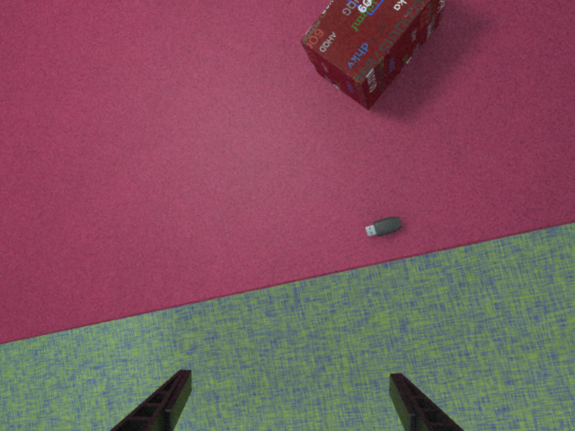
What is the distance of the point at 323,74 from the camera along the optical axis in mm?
320

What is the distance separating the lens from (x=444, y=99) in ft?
0.989

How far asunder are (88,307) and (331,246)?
251 millimetres

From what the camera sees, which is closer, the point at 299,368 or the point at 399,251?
the point at 399,251

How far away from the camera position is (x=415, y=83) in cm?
30.9

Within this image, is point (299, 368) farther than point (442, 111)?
Yes

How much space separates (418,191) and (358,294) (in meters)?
0.635

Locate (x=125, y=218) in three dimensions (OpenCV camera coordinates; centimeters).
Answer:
(-15.9, 0.3, 37.9)

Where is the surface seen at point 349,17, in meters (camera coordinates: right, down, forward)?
(0.044, -0.138, 0.270)

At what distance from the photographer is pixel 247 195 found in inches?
13.53

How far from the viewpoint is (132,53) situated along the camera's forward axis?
39.0cm

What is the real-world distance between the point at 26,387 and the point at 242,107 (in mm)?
1260

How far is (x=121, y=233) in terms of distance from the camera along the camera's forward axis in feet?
1.244

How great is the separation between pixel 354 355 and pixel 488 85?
2.409ft

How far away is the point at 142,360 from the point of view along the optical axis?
105.4 cm

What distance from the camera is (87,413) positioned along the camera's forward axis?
43.05 inches

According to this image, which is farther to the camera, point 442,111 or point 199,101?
point 199,101
